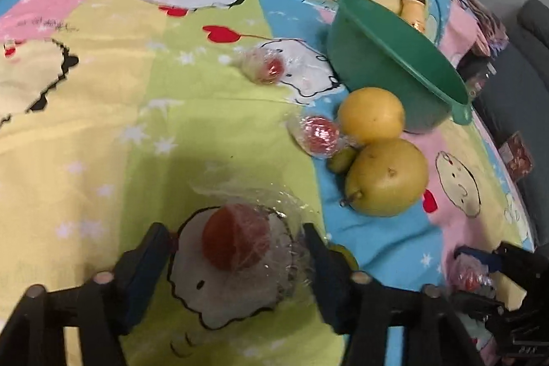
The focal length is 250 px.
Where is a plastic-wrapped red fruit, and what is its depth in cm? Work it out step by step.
Location: (315, 134)
Endpoints: (311, 115), (320, 158)
Size in the image = sqrt((320 - 311)^2 + (158 - 115)^2) = 44 px
Actual size: about 3.1 cm
Depth = focal length * actual size / size in the image = 250 * 3.1 / 44 = 17.6 cm
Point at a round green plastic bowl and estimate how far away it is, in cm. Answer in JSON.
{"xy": [375, 48], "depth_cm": 19.1}
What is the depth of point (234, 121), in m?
0.178
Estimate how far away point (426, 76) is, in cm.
29.1
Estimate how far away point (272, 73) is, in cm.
20.0
